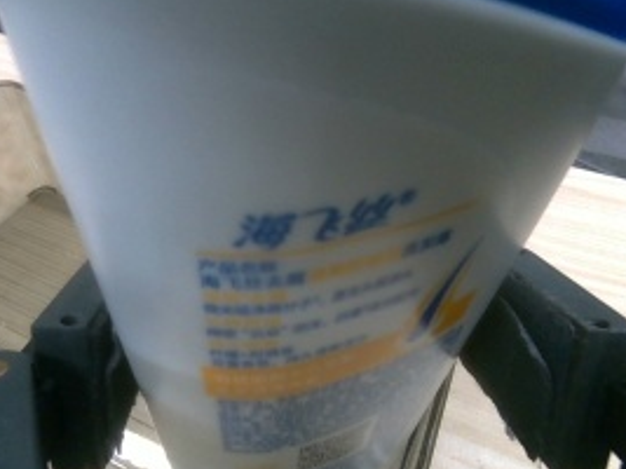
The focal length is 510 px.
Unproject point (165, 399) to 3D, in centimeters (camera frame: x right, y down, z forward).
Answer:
(-2.0, 2.2, 6.7)

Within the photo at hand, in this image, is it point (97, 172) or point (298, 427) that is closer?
point (97, 172)

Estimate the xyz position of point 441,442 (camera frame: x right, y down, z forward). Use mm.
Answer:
(54, 88, 223)

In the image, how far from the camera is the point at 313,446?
0.071m

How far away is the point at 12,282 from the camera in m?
0.260

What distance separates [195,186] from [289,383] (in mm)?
29

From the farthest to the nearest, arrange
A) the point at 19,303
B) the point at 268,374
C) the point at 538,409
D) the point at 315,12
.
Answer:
the point at 19,303, the point at 538,409, the point at 268,374, the point at 315,12

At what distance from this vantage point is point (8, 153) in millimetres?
274

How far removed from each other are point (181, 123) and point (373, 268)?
0.025 metres

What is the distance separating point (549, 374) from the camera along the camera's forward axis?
78 mm

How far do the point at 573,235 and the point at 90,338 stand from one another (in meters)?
0.307

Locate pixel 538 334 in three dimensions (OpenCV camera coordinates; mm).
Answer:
(33, 15, 80)

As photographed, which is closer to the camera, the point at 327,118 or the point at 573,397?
the point at 327,118

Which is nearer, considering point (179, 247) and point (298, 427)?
point (179, 247)

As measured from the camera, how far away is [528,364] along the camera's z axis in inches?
3.16

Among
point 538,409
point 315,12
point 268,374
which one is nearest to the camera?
point 315,12

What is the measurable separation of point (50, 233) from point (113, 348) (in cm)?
24.7

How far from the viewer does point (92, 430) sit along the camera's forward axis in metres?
0.068

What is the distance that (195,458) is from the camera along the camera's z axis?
0.074 m

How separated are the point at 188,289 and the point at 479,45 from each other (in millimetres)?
34

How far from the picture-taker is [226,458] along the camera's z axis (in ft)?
0.233

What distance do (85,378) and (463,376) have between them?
0.209 meters

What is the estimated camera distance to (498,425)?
0.755 feet
